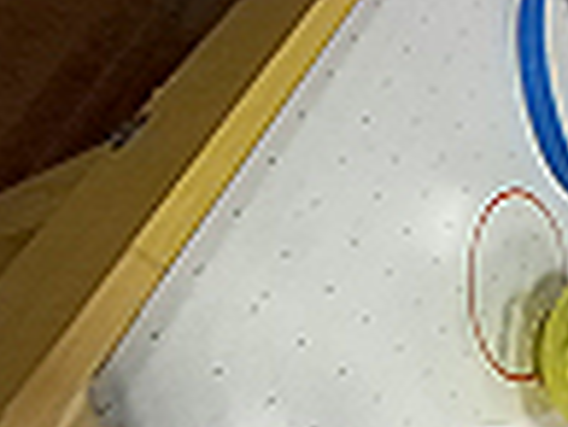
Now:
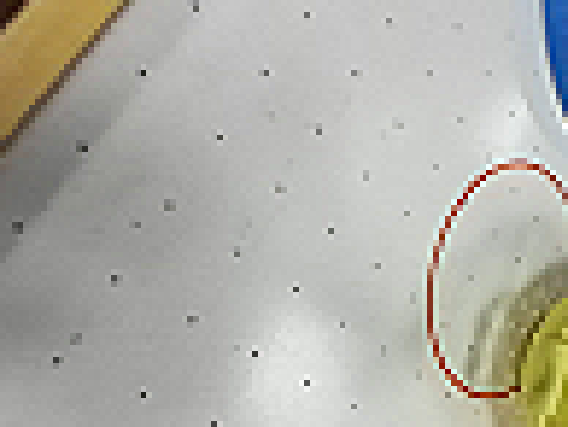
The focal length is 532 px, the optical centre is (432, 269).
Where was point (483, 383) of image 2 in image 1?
[512, 366]
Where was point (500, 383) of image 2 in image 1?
[524, 367]
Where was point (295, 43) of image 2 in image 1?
[380, 100]
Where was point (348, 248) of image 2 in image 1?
[417, 245]
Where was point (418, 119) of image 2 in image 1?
[453, 155]
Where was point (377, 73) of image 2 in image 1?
[427, 122]
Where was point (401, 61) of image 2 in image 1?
[440, 114]
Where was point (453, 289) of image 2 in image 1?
[485, 284]
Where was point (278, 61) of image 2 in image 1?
[371, 111]
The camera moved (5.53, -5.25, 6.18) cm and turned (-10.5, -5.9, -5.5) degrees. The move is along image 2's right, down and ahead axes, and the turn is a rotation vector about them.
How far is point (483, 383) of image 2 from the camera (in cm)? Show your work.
In image 1: (512, 366)
Lens distortion: small
With the camera's turn undone = (512, 366) rotated by (10.5, 5.9, 5.5) degrees = (562, 278)
Disparity in y = 278 - 383 = -105 px
Pixels from centre = 278 - 269 = 9 px
Depth = (focal length * move down - pixels from centre * move ahead) / disparity = (532 * (-5.25) - 9 * 6.18) / (-105) = (-2793 - 55.62) / (-105) = -2848.62 / (-105) = 27.1 cm
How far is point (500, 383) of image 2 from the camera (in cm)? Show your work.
In image 1: (524, 367)
Lens distortion: small
With the camera's turn undone = (524, 367) rotated by (10.5, 5.9, 5.5) degrees = (574, 281)
Disparity in y = 281 - 383 = -102 px
Pixels from centre = 281 - 269 = 12 px
Depth = (focal length * move down - pixels from centre * move ahead) / disparity = (532 * (-5.25) - 12 * 6.18) / (-102) = (-2793 - 74.16) / (-102) = -2867.16 / (-102) = 28.1 cm
